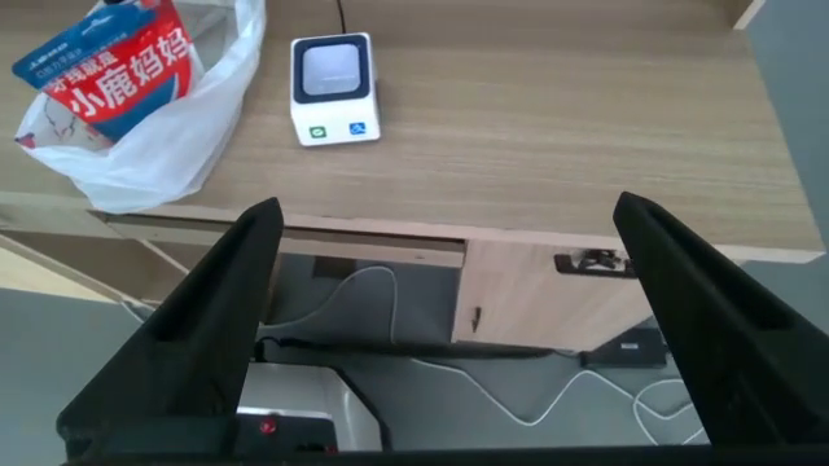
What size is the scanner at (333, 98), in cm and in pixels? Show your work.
True size ≈ 12.0 cm
Edges: (328, 36), (337, 143)
Size in pixels = √((337 - 328)² + (143 - 36)²) = 107 px
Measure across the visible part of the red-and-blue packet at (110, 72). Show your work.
True size ≈ 13.6 cm
Edges: (61, 104), (183, 26)
Size in pixels = √((183 - 61)² + (104 - 26)²) = 145 px
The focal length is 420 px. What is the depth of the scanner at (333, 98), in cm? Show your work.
Distance from the camera = focal length · true size / size in pixels = 420 · 12.0 / 107 = 47.1 cm
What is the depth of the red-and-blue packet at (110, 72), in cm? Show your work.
Distance from the camera = focal length · true size / size in pixels = 420 · 13.6 / 145 = 39.4 cm
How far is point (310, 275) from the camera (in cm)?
112.2
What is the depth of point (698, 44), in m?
0.54
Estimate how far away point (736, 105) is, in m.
0.49
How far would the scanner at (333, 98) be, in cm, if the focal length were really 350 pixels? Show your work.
Distance from the camera = focal length · true size / size in pixels = 350 · 12.0 / 107 = 39.3 cm
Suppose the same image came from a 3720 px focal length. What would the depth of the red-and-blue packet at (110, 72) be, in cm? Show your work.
Distance from the camera = focal length · true size / size in pixels = 3720 · 13.6 / 145 = 348.9 cm
